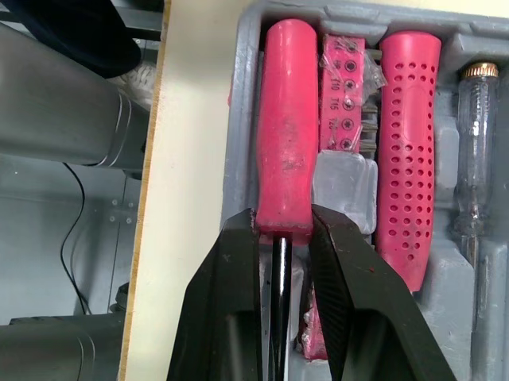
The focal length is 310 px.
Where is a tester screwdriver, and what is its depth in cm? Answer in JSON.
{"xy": [475, 159], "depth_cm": 12.5}
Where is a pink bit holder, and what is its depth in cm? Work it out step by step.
Location: (343, 88)
Edges: (337, 150), (345, 36)
Span in the image = √((345 - 337)² + (150 - 36)²) = 114 px
Actual span ≈ 4.5 cm
Distance = focal length × actual span / span in the image = 310 × 4.5 / 114 = 12.2 cm
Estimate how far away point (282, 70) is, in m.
0.106
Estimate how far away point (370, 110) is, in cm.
12.3
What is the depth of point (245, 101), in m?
0.118
